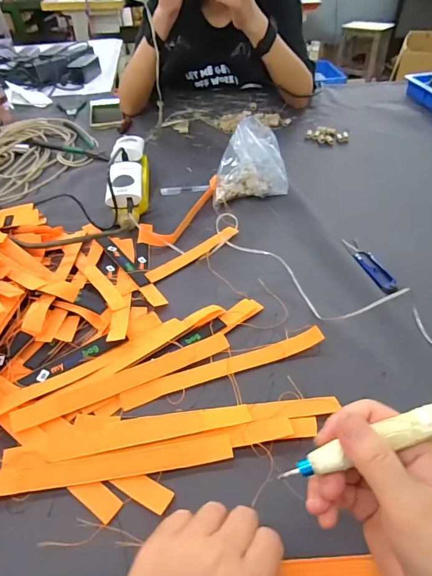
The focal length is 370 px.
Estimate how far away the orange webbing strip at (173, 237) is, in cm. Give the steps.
Edges: (137, 240), (215, 188)
Physical size ≈ 15.2 cm
Apparent size = √((215 − 137)² + (240 − 188)²) = 94 px
Depth = focal length × physical size ÷ apparent size = 370 × 15.2 ÷ 94 = 59.8 cm
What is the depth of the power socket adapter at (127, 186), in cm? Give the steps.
Edges: (123, 135), (123, 226)
Physical size ≈ 15.3 cm
Apparent size = 226 − 135 = 91 px
Depth = focal length × physical size ÷ apparent size = 370 × 15.3 ÷ 91 = 62.2 cm
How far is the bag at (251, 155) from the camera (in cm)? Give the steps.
Edges: (251, 116), (251, 197)
Physical size ≈ 13.4 cm
Apparent size = 197 − 116 = 81 px
Depth = focal length × physical size ÷ apparent size = 370 × 13.4 ÷ 81 = 61.2 cm
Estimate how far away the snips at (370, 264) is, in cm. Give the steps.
Edges: (345, 240), (392, 293)
Physical size ≈ 9.7 cm
Apparent size = √((392 − 345)² + (293 − 240)²) = 71 px
Depth = focal length × physical size ÷ apparent size = 370 × 9.7 ÷ 71 = 50.5 cm
